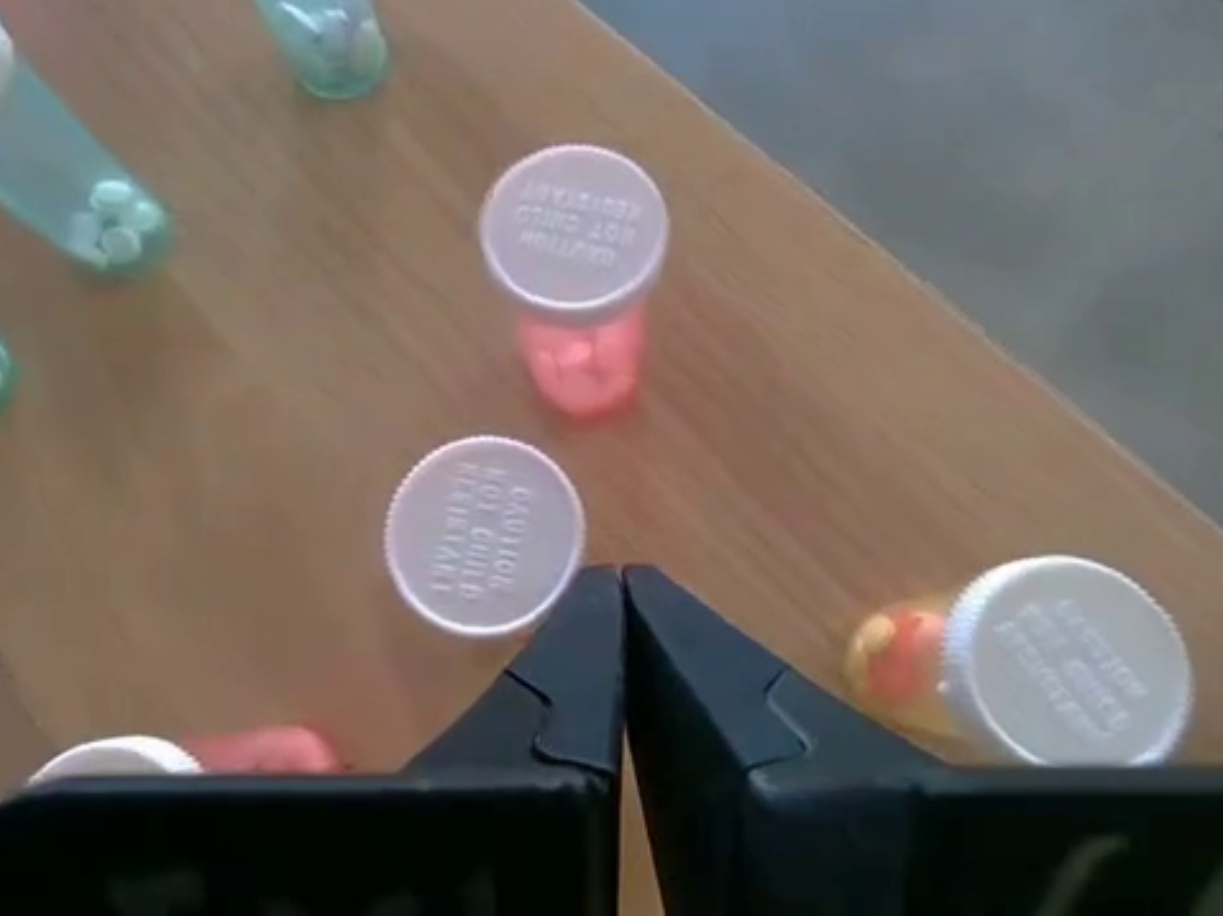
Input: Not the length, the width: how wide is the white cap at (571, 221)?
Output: 26 mm
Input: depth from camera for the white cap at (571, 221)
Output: 117 mm
